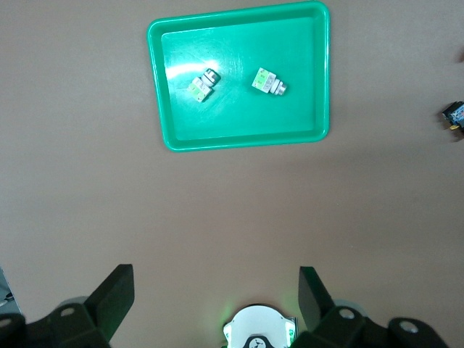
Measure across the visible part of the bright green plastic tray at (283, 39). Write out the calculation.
Real size ≈ 33.5 cm
Edges: (156, 90), (328, 69)
Size in pixels = √((328 - 156)² + (90 - 69)²) = 173 px
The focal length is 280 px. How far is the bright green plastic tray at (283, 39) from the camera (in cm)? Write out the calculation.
Distance from the camera = focal length · real size / size in pixels = 280 · 33.5 / 173 = 54.2 cm
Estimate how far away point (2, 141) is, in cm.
62.8
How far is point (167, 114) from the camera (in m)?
0.58
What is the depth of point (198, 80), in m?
0.54
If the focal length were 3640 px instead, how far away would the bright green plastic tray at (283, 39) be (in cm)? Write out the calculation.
Distance from the camera = focal length · real size / size in pixels = 3640 · 33.5 / 173 = 704.9 cm
